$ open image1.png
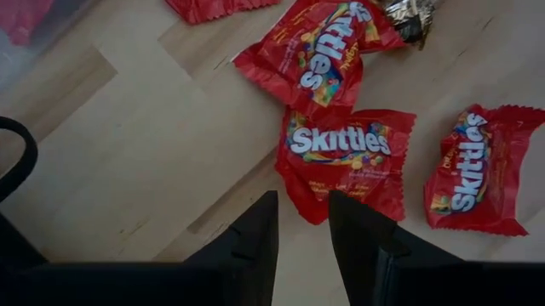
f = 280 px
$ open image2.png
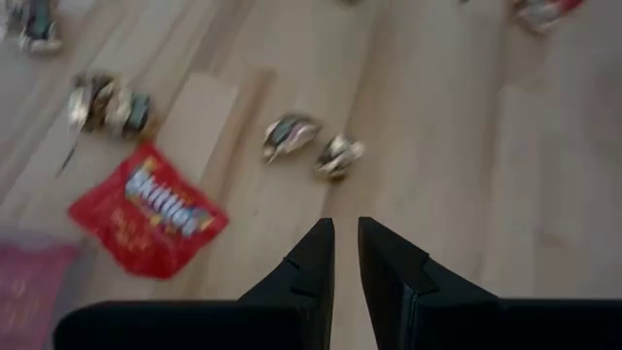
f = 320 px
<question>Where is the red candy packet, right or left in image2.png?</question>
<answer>Left.</answer>
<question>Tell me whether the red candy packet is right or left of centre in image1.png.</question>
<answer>Right.</answer>
